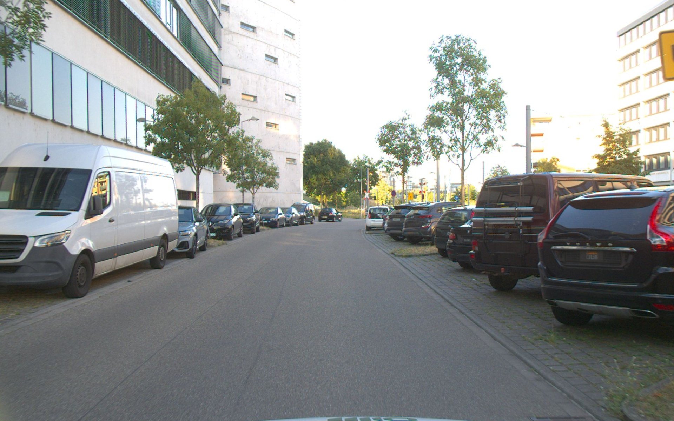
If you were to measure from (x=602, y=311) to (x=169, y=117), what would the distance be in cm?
1785

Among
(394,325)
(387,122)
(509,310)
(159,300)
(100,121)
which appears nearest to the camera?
(394,325)

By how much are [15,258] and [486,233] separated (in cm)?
732

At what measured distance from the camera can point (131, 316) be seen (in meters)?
7.75

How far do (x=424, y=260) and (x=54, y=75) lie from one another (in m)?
13.5

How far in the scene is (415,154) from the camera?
113ft

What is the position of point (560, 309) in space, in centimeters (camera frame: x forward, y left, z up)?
(717, -276, -124)

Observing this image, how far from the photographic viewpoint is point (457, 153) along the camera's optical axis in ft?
65.0

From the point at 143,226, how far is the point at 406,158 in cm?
2299

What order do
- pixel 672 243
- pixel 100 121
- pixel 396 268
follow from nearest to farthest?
pixel 672 243, pixel 396 268, pixel 100 121

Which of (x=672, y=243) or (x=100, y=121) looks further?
(x=100, y=121)

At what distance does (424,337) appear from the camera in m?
6.72

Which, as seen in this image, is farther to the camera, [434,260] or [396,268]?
[434,260]

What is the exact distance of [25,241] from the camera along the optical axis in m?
8.29

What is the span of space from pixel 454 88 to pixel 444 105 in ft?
5.10

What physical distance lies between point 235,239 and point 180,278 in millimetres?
13478

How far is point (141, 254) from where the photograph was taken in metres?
12.0

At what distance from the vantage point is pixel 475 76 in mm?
19879

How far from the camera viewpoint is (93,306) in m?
8.40

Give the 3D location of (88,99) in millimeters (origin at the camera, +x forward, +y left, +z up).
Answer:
(23230, 10426, 4195)

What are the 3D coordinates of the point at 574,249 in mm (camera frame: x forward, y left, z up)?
(6444, -2638, -466)

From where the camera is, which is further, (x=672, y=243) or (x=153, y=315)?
(x=153, y=315)

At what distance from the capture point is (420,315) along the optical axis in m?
8.17
